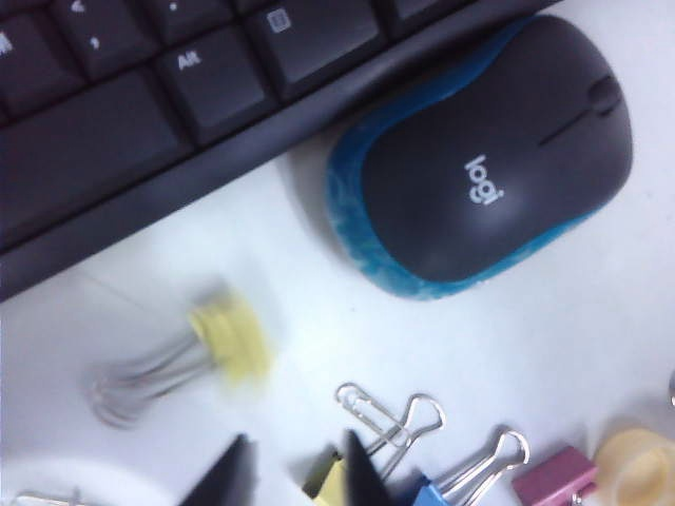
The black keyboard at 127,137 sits 109 mm from the camera.
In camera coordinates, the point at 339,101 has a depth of 121 mm.
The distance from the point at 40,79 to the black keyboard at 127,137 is 20 mm.
